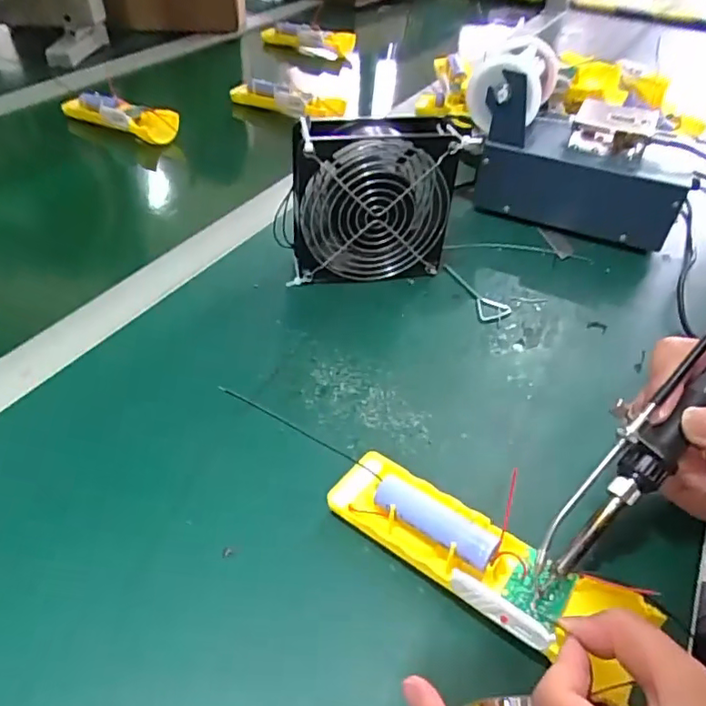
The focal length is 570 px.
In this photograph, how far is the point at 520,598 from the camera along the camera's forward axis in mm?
263

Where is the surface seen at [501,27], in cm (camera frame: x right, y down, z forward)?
(35.2, -77.0, 136.3)

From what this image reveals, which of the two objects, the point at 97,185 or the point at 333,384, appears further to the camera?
the point at 97,185

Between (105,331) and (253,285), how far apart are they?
11.7cm

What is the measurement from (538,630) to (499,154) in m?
0.411

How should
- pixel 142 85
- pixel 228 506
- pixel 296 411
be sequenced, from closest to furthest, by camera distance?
1. pixel 228 506
2. pixel 296 411
3. pixel 142 85

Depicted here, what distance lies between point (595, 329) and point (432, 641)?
0.908ft

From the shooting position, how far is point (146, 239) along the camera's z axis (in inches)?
48.35

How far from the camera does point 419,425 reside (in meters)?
0.371

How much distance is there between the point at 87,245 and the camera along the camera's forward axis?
1.248 m

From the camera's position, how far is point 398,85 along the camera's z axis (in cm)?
122.4

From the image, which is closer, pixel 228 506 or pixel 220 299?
pixel 228 506

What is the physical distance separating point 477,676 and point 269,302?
295 millimetres

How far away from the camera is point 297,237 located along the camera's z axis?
0.467 m

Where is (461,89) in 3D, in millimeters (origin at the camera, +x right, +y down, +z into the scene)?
(124, -300, 655)

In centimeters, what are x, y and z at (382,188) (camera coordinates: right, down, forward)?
(2.2, -12.1, 42.2)

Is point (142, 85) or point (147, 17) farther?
point (147, 17)

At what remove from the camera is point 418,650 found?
10.71 inches

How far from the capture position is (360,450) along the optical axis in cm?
35.4

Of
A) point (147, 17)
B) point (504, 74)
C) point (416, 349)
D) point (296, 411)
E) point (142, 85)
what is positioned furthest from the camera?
point (147, 17)

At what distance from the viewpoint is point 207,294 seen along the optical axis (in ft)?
1.462

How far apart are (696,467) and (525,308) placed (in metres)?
0.214

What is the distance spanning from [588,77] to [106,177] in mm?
885
